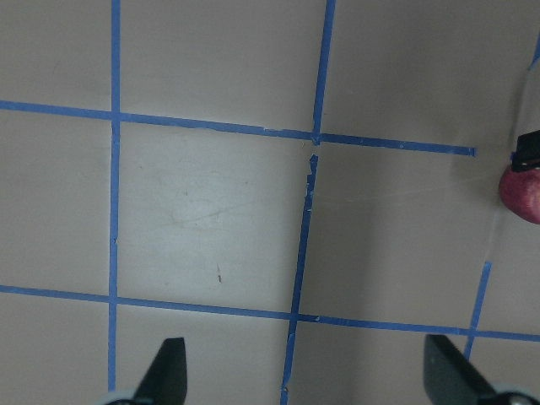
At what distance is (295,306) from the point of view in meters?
0.519

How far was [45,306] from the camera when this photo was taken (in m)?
0.521

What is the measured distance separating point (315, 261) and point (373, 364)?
0.564ft

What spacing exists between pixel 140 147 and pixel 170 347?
1.243 ft

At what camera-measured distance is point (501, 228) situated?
493 mm

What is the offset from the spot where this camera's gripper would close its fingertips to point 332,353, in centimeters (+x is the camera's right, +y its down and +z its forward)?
(7.0, 14.6, 37.4)

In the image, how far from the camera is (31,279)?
0.513 m

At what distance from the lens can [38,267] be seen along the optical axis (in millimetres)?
509

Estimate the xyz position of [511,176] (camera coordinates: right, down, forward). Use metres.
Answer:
(0.277, -0.032, 0.452)

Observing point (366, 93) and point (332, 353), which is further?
point (332, 353)

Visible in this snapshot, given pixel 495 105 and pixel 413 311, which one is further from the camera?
pixel 413 311

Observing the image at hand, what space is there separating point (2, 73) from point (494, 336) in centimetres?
70.3

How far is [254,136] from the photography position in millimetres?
470

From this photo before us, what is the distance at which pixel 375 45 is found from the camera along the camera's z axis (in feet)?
1.464

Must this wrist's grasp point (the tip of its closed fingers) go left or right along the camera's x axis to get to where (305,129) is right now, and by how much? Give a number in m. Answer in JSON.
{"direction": "right", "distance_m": 0.027}

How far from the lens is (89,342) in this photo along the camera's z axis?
0.533 meters

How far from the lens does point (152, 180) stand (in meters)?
0.483

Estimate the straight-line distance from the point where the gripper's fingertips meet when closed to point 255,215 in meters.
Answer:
0.336

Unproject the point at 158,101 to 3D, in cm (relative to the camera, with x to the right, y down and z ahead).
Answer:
(-13.5, -12.1, 46.2)

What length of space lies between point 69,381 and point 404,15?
0.642 meters

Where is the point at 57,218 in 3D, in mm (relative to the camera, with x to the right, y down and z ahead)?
(-271, 19, 494)

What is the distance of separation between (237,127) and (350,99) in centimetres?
13.8

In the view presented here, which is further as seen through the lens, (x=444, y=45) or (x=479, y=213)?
(x=479, y=213)

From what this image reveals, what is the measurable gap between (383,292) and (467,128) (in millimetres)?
229

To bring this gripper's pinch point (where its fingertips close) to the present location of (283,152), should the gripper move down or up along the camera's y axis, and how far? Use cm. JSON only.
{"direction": "up", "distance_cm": 12.0}
